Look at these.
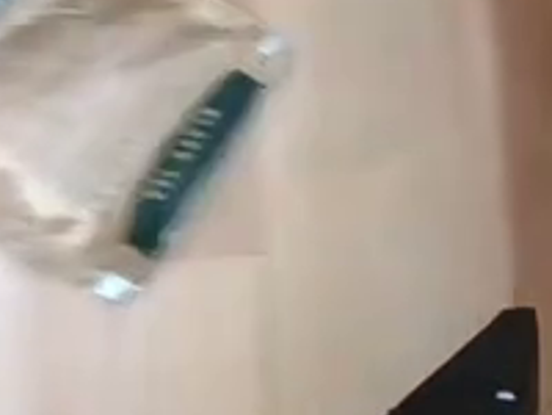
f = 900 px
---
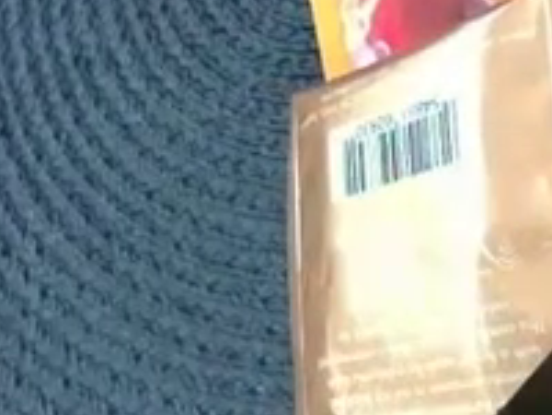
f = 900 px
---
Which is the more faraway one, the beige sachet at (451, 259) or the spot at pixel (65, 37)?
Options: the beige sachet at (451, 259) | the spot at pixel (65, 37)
the spot at pixel (65, 37)
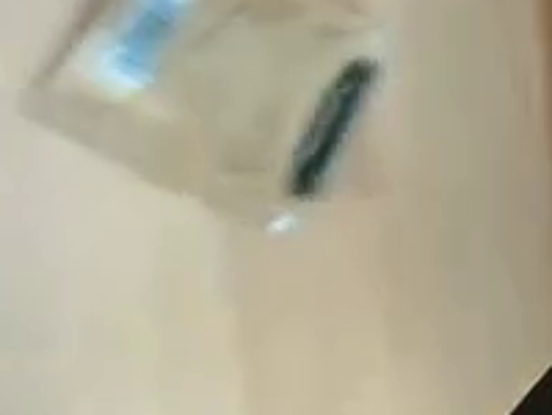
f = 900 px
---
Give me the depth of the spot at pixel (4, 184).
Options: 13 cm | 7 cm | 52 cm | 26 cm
26 cm
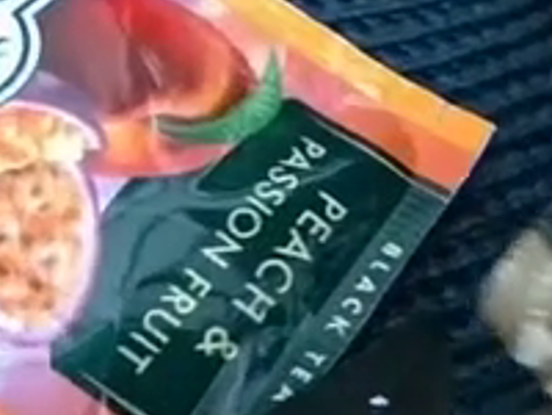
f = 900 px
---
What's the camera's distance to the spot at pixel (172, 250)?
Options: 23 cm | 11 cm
11 cm
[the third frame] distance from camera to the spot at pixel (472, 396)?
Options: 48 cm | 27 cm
27 cm
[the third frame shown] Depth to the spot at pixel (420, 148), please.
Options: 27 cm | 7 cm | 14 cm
27 cm
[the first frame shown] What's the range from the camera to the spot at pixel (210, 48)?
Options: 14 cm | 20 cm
20 cm
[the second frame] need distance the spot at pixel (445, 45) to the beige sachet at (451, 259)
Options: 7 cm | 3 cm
3 cm
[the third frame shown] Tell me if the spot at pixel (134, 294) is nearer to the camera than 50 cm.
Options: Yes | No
Yes
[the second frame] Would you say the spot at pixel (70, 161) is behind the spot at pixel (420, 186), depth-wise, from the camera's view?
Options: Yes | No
Yes
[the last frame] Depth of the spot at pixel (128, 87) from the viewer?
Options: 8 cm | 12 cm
12 cm
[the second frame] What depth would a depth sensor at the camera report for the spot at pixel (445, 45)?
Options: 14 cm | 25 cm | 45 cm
14 cm
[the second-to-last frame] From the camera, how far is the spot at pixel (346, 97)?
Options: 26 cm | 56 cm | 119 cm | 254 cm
26 cm
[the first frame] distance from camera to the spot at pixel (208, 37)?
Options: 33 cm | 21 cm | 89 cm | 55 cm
21 cm
